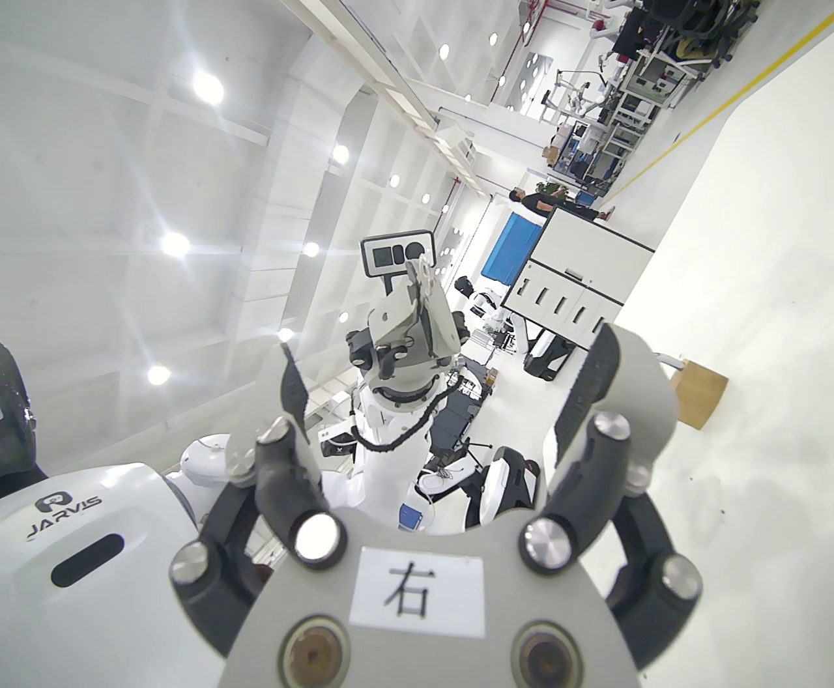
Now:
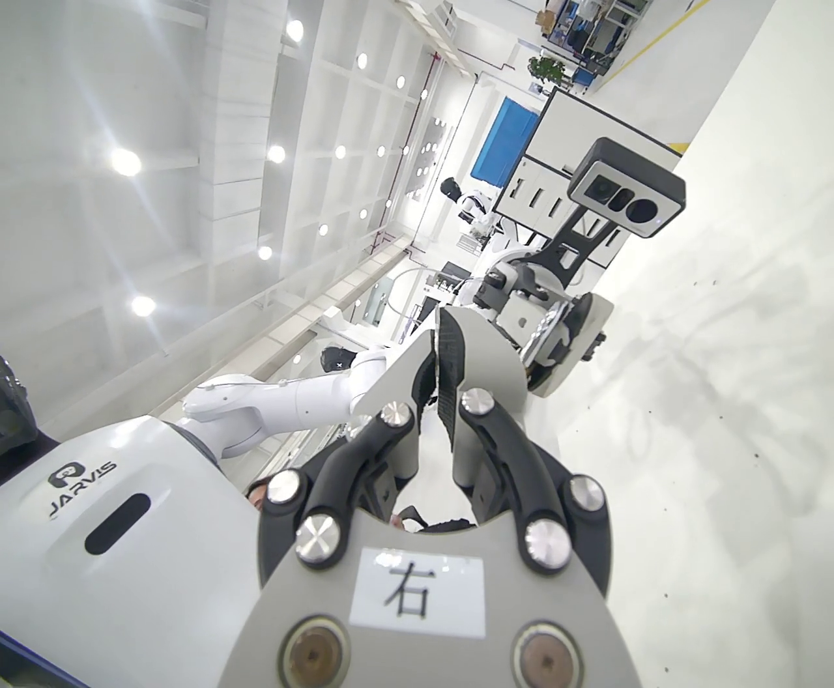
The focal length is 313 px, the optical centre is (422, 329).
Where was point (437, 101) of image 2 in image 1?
[456, 214]
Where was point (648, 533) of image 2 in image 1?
hidden
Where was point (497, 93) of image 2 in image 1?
[509, 210]
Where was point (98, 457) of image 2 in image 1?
[87, 490]
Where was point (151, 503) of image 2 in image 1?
[124, 545]
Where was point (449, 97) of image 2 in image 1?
[467, 212]
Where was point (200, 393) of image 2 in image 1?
[196, 449]
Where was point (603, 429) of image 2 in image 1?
hidden
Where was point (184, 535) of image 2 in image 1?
[148, 587]
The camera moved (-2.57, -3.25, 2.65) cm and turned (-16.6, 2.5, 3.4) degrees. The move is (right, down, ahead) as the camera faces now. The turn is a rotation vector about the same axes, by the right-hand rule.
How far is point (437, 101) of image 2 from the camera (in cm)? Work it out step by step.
Same point in image 1: (456, 214)
Lens distortion: small
With the camera's turn undone = (456, 214) rotated by (16.6, -2.5, -3.4) degrees = (436, 94)
Parallax in y = 94 - 101 = -7 px, too small to triangulate
Depth by eye ~ 639.4 cm
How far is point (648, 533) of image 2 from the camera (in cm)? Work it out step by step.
Same point in image 1: hidden, so can't triangulate
Depth by eye ~ 22.7 cm
